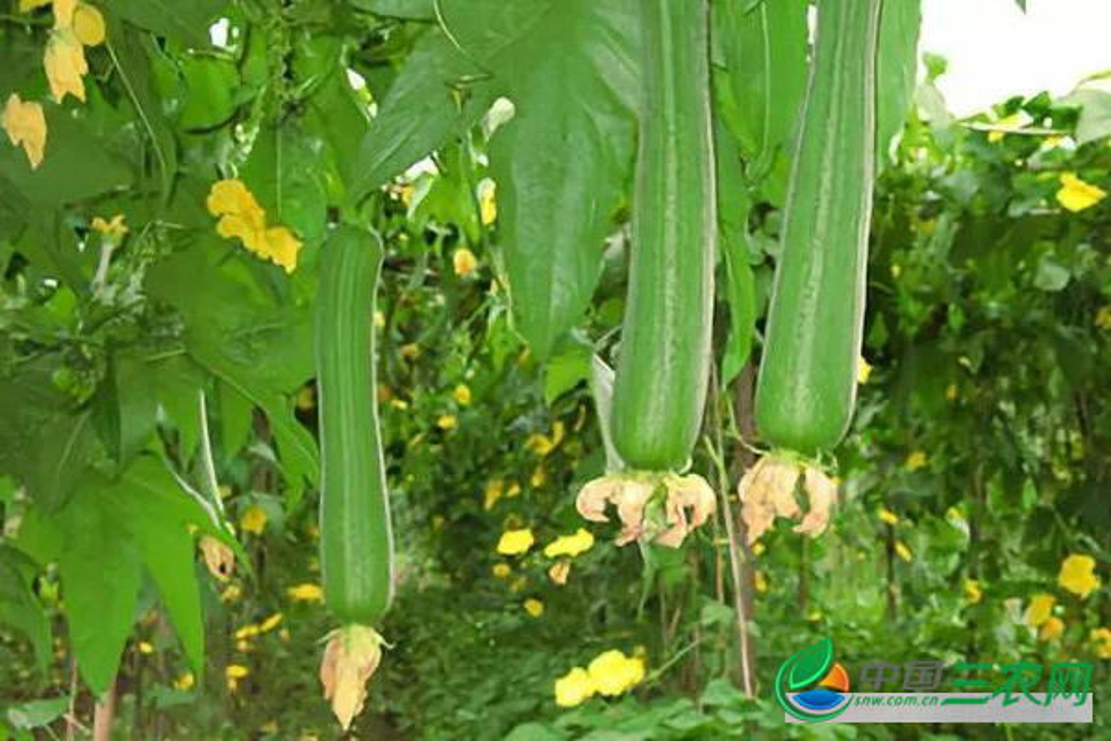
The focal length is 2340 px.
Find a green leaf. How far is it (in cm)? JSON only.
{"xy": [97, 586], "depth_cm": 195.6}
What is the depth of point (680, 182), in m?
1.293
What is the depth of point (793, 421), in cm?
128.6
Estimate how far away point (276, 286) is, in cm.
213.2
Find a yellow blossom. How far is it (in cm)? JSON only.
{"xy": [65, 63], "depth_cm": 165.8}
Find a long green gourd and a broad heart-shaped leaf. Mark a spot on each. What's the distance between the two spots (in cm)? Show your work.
Long green gourd: pixel (350, 432), depth: about 153.5 cm
Broad heart-shaped leaf: pixel (419, 112), depth: about 144.1 cm
Difference in the image plane: about 20.6 cm
Depth difference = 153.5 - 144.1 = 9.4 cm
Distance = sqrt(difference in the image plane^2 + depth difference^2) = sqrt(20.6^2 + 9.4^2) = 22.6 cm
